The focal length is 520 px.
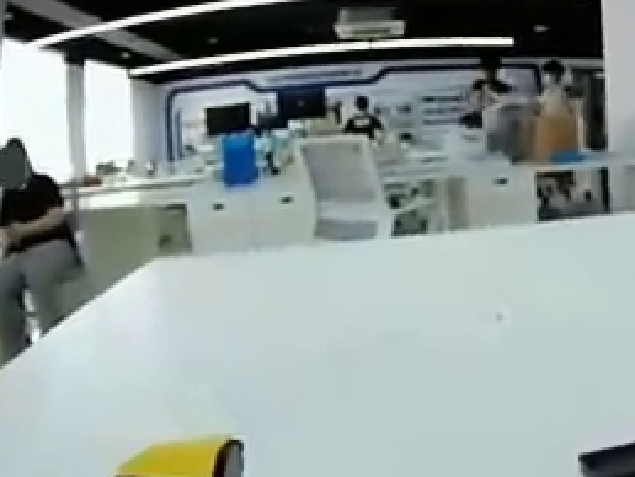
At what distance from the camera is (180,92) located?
595.0cm

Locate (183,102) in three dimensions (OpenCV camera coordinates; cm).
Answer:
(-168.9, -151.7, 596.2)

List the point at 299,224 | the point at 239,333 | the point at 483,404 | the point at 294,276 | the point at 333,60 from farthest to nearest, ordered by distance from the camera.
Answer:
the point at 333,60 > the point at 299,224 > the point at 294,276 > the point at 239,333 > the point at 483,404

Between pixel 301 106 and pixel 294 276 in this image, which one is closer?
pixel 294 276

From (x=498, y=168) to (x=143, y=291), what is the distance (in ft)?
7.780

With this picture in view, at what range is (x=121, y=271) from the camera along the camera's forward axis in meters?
3.211

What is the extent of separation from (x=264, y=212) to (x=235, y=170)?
89.0cm

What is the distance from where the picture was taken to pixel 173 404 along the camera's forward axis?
51.0 centimetres

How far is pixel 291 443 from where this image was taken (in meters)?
0.417

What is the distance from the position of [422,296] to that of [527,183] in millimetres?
2162

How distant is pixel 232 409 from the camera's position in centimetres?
48.8

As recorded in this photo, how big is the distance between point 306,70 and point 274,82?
0.390m

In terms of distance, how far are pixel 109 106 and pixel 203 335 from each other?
6.111 metres

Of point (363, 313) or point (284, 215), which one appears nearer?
point (363, 313)

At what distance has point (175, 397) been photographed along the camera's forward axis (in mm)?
528

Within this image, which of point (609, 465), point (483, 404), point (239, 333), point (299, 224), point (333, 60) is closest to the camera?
point (609, 465)

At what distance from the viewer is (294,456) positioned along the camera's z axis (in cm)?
39.8

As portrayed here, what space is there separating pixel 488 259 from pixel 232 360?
51.2 centimetres

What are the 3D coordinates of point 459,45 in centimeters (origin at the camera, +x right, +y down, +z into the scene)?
(145.3, -210.2, 523.7)

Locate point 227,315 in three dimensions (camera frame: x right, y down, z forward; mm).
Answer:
(-140, 113, 772)

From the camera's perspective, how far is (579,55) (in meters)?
4.920

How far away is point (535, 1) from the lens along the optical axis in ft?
15.891

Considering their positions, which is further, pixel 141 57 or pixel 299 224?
pixel 141 57
